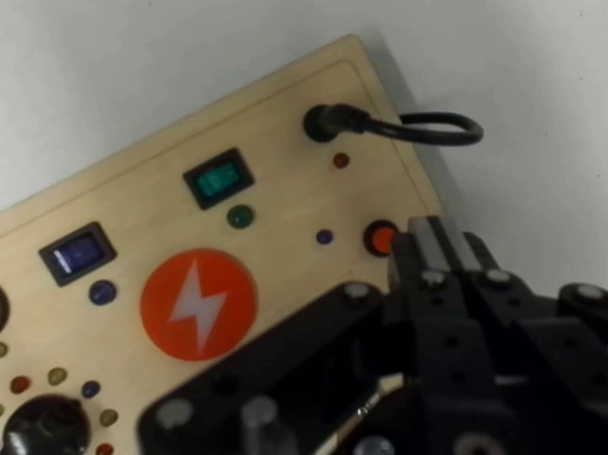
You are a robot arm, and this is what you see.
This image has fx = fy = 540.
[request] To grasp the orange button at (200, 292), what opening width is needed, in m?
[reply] Roughly 0.040 metres
